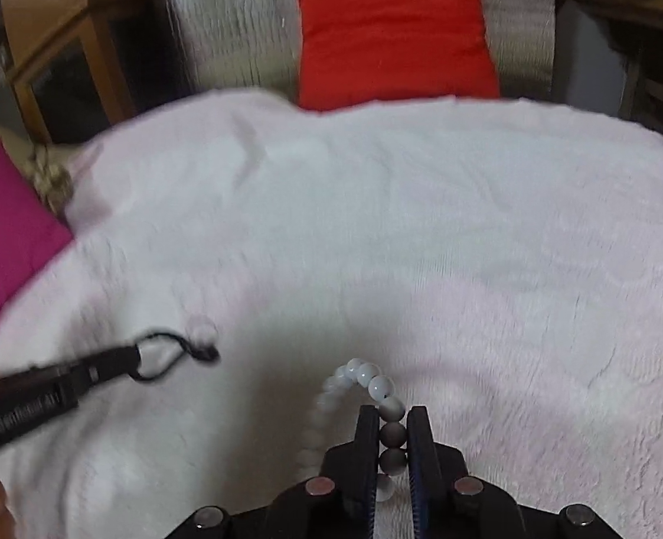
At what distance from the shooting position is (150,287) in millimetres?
284

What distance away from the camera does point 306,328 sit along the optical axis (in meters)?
0.204

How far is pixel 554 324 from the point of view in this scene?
16.5 cm

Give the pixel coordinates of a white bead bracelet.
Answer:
(363,377)

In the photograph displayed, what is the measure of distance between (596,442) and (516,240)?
141 millimetres

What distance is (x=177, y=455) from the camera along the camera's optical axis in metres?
0.164

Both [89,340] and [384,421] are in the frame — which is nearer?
[384,421]

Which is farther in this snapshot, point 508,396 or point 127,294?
point 127,294

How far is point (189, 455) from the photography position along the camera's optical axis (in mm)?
162

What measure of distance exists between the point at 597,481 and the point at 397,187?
26.1 cm

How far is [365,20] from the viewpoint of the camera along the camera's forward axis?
63.3 cm

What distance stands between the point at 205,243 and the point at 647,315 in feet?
1.115

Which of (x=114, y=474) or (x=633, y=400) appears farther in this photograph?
(x=114, y=474)

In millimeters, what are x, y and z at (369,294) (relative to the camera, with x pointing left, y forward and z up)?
(-22, 208, -14)

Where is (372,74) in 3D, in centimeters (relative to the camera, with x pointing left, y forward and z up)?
(-6.4, 62.1, 37.5)

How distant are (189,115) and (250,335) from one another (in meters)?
0.495

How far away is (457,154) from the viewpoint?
33.4 cm

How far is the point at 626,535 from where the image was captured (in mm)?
78
